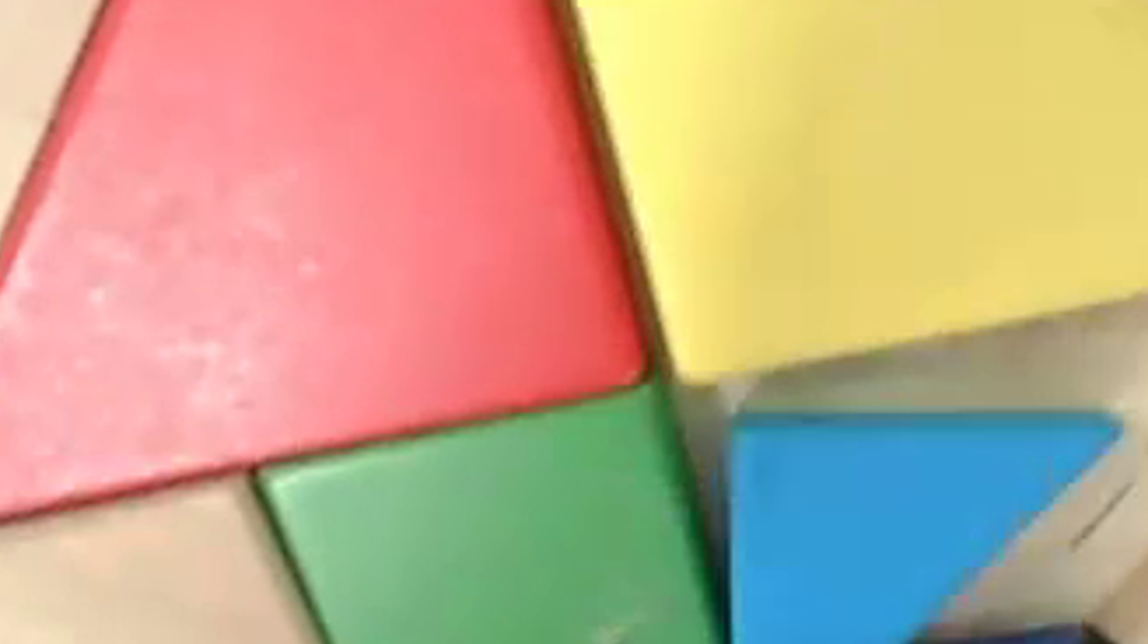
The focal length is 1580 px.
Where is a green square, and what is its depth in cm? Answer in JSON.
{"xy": [488, 565], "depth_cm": 14.3}
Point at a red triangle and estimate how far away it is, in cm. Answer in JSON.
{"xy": [278, 159], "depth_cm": 12.5}
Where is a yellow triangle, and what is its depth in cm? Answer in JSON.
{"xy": [908, 22], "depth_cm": 12.3}
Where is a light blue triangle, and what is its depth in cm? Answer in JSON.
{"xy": [869, 551], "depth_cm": 14.3}
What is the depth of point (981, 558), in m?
0.144
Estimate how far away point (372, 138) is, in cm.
12.5
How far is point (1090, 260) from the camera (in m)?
0.132
